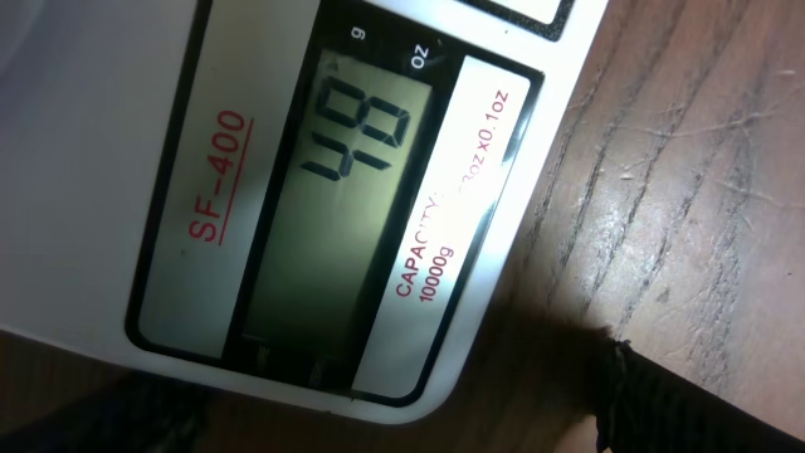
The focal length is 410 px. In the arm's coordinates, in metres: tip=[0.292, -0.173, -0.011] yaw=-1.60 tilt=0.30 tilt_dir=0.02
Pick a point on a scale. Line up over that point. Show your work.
Scale: at (274, 152)
Going straight down, the gripper lands at: (400, 371)
Gap right in the picture: about -0.021 m
Gap up in the picture: about 0.049 m
Picture right, in the arm's axes = (cos(yaw), sin(yaw)) = (cos(-1.60), sin(-1.60)) = (-0.029, -1.000)
Picture up, in the arm's axes = (-sin(yaw), cos(yaw)) = (1.000, -0.029)
Move = gap right * picture right + gap up * picture up = -0.021 * (-0.029, -1.000) + 0.049 * (1.000, -0.029) = (0.050, 0.020) m
New position = tip + move = (0.292, -0.173) + (0.050, 0.020) = (0.342, -0.153) m
Length of the move = sqrt(0.050^2 + 0.020^2) = 0.054 m
Lined up already (within 0.02 m)? 0.054 >= 0.02, so no
